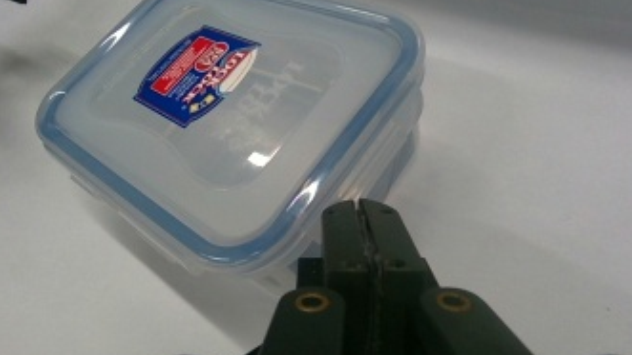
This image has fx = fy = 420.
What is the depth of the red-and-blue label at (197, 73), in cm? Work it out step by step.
Real size ≈ 3.5 cm
Opposite edges: (162, 113), (232, 35)
Size in pixels = √((232 − 162)² + (113 − 35)²) = 105 px
Depth = focal length × real size ÷ size in pixels = 420 × 3.5 ÷ 105 = 14.0 cm
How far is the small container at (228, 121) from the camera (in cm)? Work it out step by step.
Real size ≈ 9.5 cm
Opposite edges: (132, 224), (356, 7)
Size in pixels = √((356 − 132)² + (224 − 7)²) = 312 px
Depth = focal length × real size ÷ size in pixels = 420 × 9.5 ÷ 312 = 12.8 cm
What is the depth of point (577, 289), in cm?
12.4
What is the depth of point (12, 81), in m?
0.267
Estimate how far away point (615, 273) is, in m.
0.123
